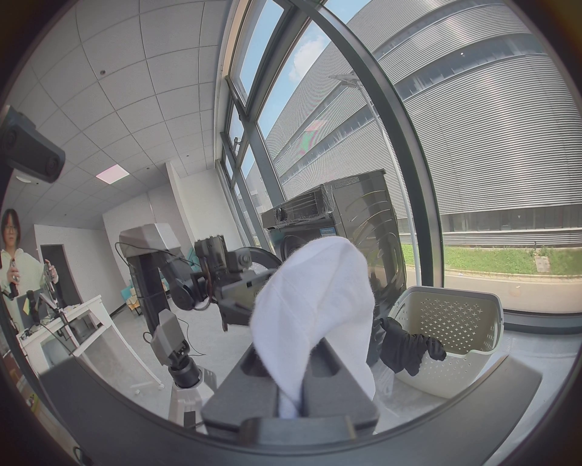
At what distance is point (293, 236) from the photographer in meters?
0.676

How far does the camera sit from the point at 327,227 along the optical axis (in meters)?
0.475

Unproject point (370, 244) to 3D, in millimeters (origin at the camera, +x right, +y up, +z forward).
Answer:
(283, -44, 530)

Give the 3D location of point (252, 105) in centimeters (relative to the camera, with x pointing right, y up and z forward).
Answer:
(-41.0, 134.4, 137.2)

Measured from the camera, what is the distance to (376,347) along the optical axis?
1.858 feet

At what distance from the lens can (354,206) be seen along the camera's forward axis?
0.489m

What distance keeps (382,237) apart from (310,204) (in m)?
0.316

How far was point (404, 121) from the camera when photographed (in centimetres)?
47.8

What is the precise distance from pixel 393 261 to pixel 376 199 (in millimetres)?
282

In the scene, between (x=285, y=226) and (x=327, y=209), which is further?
(x=285, y=226)

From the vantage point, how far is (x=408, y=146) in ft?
1.561

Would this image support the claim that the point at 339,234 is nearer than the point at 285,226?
Yes

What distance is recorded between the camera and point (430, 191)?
525mm

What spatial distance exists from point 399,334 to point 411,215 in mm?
491

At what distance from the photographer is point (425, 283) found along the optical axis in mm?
601

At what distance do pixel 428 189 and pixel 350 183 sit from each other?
0.377 meters

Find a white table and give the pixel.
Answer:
[91, 305]
